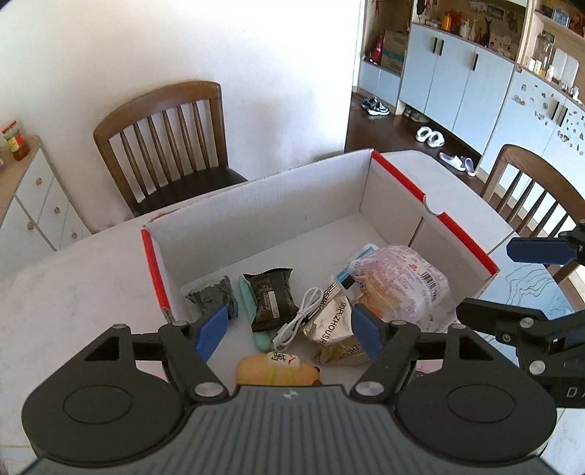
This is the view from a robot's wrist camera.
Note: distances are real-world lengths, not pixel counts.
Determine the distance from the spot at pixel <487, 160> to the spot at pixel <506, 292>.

189.0 cm

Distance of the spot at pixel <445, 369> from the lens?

6.1 cm

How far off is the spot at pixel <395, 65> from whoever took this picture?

200.5 cm

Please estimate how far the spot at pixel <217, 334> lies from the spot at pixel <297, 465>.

8.5 cm

